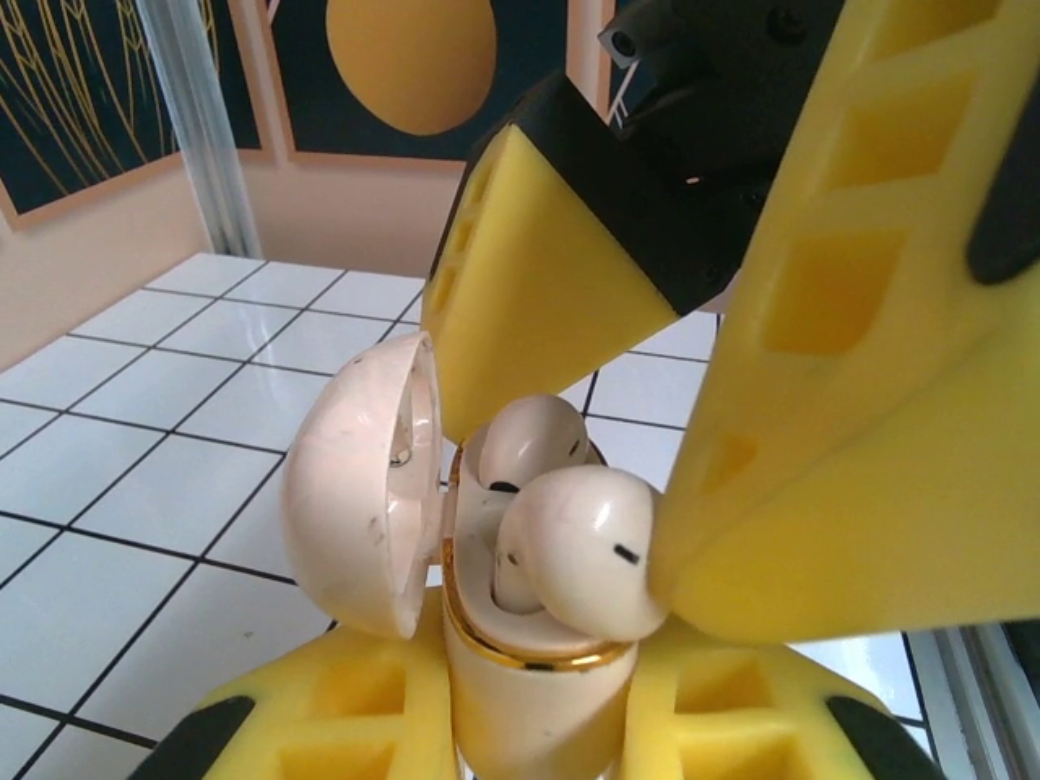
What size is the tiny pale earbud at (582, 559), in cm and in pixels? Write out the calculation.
Physical span ≈ 1.7 cm
Edge pixels: (576, 629), (591, 466)
Span in the image = √((591 - 576)² + (629 - 466)²) = 164 px
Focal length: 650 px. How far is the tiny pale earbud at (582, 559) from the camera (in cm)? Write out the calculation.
Depth = focal length · physical span / span in the image = 650 · 1.7 / 164 = 6.7 cm
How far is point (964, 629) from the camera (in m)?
0.35
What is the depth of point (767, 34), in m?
0.10
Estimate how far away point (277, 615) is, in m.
0.35
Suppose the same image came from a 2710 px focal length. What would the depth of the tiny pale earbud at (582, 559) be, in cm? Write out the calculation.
Depth = focal length · physical span / span in the image = 2710 · 1.7 / 164 = 28.1 cm
